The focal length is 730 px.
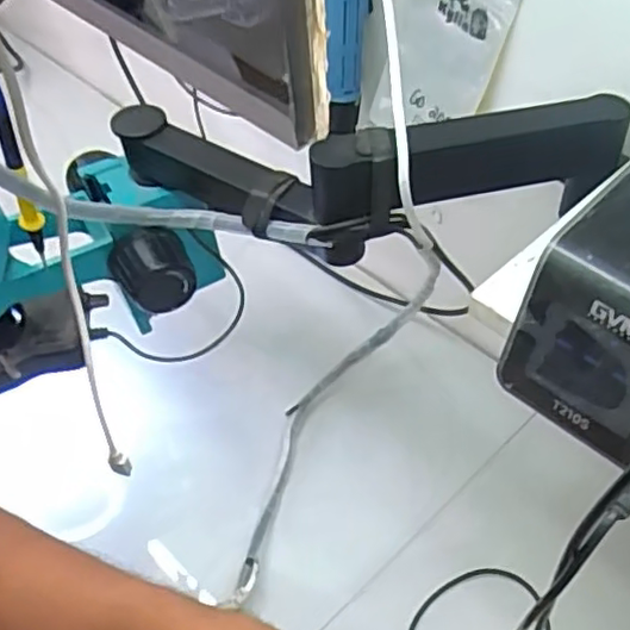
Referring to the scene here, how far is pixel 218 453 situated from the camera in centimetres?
74.6

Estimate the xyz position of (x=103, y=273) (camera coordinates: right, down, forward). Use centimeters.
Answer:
(-14.6, -2.9, 54.1)

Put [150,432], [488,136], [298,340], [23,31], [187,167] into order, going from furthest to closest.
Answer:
1. [23,31]
2. [298,340]
3. [150,432]
4. [187,167]
5. [488,136]

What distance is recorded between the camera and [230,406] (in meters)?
0.714

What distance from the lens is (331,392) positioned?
0.680m

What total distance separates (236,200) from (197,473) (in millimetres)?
373

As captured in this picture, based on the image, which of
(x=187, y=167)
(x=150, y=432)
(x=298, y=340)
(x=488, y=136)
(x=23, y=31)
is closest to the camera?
(x=488, y=136)

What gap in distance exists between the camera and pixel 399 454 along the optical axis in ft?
2.248

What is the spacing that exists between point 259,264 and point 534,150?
1.449 ft

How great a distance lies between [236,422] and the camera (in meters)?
0.727

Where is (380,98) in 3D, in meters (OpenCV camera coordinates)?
(0.056, -0.179, 0.609)

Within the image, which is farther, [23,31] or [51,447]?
[23,31]

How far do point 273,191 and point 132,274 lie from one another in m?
0.121

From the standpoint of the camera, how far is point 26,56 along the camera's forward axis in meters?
1.007

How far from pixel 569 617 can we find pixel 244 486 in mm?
372

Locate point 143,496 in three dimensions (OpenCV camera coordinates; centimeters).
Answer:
(-17.0, 18.4, 76.2)

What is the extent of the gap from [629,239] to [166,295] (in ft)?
1.128

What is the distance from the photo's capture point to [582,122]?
0.418m

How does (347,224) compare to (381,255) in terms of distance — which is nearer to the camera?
(347,224)

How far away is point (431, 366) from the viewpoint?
699 mm

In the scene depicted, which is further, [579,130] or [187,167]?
[187,167]

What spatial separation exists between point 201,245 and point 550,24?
288mm

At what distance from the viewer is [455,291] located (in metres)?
0.639
